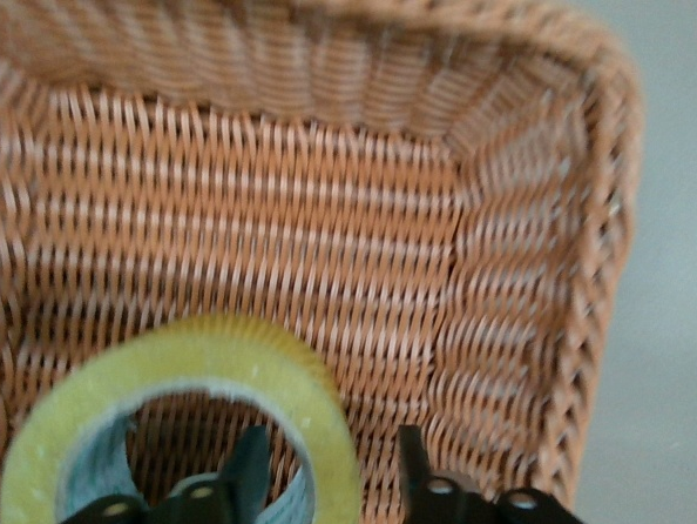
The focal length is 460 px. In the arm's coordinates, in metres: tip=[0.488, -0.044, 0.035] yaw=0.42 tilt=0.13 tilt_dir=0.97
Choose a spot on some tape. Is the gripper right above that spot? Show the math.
Tape: pixel (194, 353)
Spot straight below the gripper: (331, 449)
Gap right in the picture ≈ -0.043 m
Gap up in the picture ≈ 0.040 m
Picture right, in the arm's axes = (cos(yaw), sin(yaw)) = (cos(0.42), sin(0.42)) = (0.913, 0.408)
Picture up, in the arm's axes = (-sin(yaw), cos(yaw)) = (-0.408, 0.913)
Move = gap right * picture right + gap up * picture up = -0.043 * (0.913, 0.408) + 0.040 * (-0.408, 0.913) = (-0.056, 0.019) m
Target = tip + move = (0.488, -0.044) + (-0.056, 0.019) = (0.432, -0.025) m
Distance to move = sqrt((-0.056)^2 + 0.019^2) = 0.059 m
Lined up (within 0.02 m)? 0.059 >= 0.02, so no
